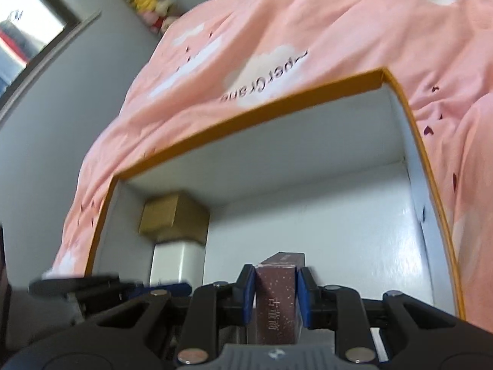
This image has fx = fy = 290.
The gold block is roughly 5.1 cm across.
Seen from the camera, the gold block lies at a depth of 28.5 cm.
